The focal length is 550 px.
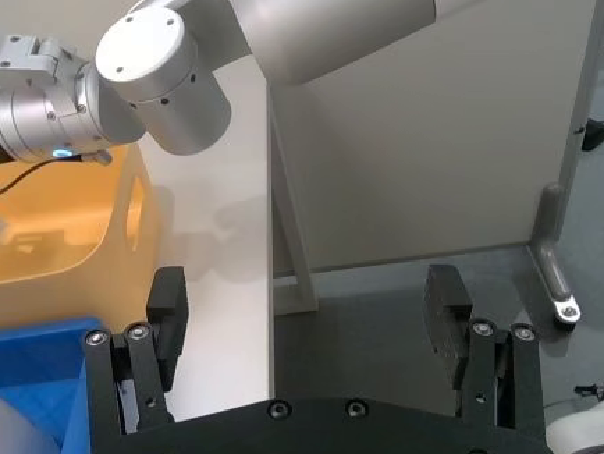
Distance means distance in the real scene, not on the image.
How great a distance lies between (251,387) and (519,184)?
86.1cm

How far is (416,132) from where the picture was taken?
1003 mm

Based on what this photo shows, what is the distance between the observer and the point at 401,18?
326 millimetres

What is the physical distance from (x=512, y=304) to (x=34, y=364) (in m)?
1.13

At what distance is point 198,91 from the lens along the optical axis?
33.8 centimetres

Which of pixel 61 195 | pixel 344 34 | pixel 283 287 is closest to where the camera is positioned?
pixel 344 34

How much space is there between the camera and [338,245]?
1.20 metres

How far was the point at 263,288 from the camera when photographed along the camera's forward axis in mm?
504

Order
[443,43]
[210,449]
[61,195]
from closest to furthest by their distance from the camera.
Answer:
[210,449]
[61,195]
[443,43]

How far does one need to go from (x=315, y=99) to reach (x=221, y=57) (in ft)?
1.93

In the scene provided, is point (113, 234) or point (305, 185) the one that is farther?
point (305, 185)

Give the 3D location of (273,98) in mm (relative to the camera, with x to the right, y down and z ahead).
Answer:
(-49, -219, 929)

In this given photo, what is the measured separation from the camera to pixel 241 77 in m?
0.78

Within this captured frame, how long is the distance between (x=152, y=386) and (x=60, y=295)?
279 millimetres

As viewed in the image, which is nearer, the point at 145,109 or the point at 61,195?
the point at 145,109

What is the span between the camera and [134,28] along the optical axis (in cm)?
32.3

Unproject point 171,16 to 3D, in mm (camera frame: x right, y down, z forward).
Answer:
(-77, -125, 320)

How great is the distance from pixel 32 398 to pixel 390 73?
720 millimetres

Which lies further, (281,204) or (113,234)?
(281,204)

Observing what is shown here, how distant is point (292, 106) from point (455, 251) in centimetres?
54.1

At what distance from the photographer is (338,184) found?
1.07 m

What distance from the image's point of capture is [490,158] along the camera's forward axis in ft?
3.48

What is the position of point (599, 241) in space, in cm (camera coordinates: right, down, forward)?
(75.9, 3.7, 141.3)
